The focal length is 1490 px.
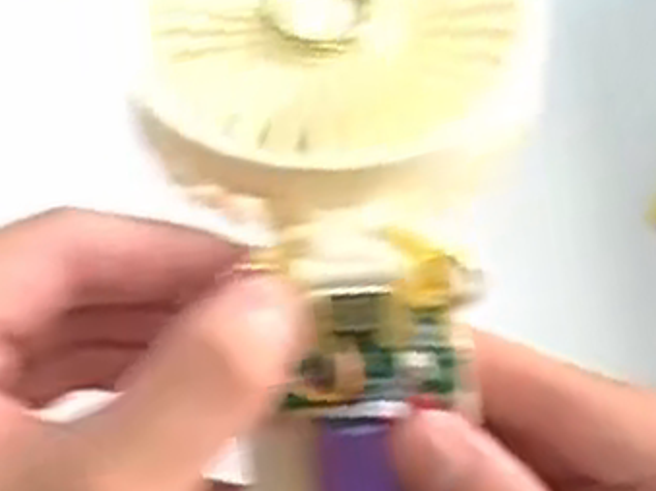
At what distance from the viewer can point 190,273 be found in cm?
29.2

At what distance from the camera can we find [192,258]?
292 mm

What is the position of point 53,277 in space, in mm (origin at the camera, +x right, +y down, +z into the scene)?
(-53, 6, 285)

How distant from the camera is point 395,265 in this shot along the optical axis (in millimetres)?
294

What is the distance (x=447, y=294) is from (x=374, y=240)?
0.02 metres

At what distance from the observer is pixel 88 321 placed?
0.30m

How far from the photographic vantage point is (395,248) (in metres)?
0.30

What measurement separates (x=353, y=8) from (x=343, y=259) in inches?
2.40

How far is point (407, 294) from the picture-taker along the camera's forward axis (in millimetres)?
296

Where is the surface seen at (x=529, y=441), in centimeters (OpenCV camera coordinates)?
(4.1, 4.0, 31.1)

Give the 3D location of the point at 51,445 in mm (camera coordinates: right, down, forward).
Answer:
(-47, 34, 252)

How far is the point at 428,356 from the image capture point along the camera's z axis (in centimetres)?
29.6

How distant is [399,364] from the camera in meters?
0.29

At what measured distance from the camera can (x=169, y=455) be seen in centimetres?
25.2

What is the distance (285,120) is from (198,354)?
3.73 inches

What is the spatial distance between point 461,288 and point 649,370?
17.1 cm

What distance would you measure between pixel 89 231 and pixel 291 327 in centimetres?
4.4
